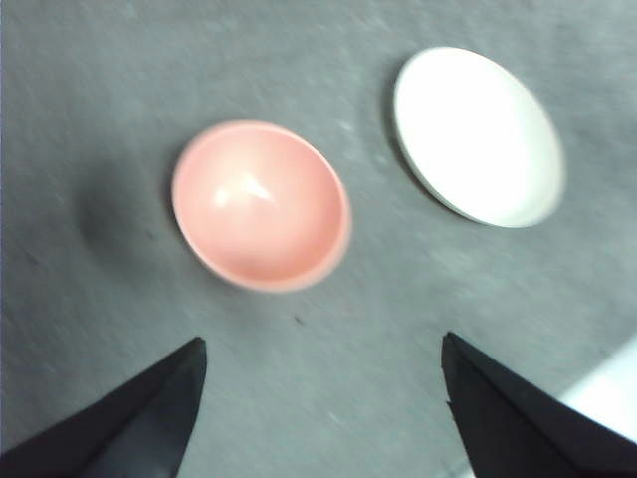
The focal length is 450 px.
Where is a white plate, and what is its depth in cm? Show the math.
Position in the image: (479, 138)
Endpoints: (405, 66), (550, 211)
Apparent size = sqrt((550 - 405)^2 + (211 - 66)^2) = 205 px
Physical size: about 20.7 cm
Distance from the camera = focal length * physical size / apparent size = 450 * 20.7 / 205 = 45.4 cm
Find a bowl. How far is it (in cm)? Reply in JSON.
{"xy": [262, 203], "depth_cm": 35.7}
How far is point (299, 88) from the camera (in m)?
0.419
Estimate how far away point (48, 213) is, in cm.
30.5
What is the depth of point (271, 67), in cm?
41.5
